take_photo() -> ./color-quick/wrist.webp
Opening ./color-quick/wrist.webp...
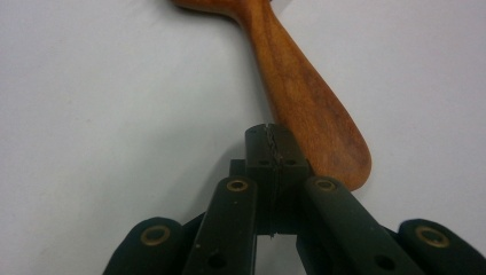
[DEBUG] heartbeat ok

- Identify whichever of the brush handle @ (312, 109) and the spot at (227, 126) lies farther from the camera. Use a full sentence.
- Of the brush handle @ (312, 109) and the spot at (227, 126), the more remote from the camera is the spot at (227, 126).
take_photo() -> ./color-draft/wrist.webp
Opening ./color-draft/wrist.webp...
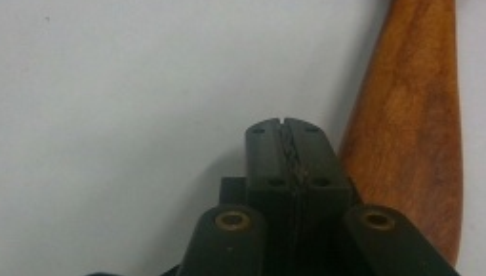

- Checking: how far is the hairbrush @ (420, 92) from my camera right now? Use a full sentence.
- In camera coordinates, the hairbrush @ (420, 92) has a depth of 10.3 cm.
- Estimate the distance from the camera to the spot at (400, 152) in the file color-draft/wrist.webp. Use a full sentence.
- Looking through the camera, the spot at (400, 152) in the file color-draft/wrist.webp is about 9.8 cm away.
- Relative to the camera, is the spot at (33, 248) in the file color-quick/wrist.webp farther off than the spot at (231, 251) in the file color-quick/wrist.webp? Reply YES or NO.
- YES
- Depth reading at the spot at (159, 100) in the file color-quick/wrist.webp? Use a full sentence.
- The spot at (159, 100) in the file color-quick/wrist.webp appears at a camera distance of 12.7 cm.
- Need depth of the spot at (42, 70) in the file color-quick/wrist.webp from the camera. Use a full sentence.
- The camera is separated from the spot at (42, 70) in the file color-quick/wrist.webp by 13.5 cm.
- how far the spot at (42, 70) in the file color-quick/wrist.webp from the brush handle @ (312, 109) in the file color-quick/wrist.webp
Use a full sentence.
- The spot at (42, 70) in the file color-quick/wrist.webp and the brush handle @ (312, 109) in the file color-quick/wrist.webp are 14.4 cm apart.
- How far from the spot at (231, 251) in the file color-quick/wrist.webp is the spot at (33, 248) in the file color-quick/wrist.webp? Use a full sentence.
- As the crow flies, the spot at (33, 248) in the file color-quick/wrist.webp to the spot at (231, 251) in the file color-quick/wrist.webp is 10.7 cm.
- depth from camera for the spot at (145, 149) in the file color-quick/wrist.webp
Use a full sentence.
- The scene depth at the spot at (145, 149) in the file color-quick/wrist.webp is 11.8 cm.
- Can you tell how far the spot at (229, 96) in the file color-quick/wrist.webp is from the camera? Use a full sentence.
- The distance between the lens and the spot at (229, 96) in the file color-quick/wrist.webp is 12.6 cm.
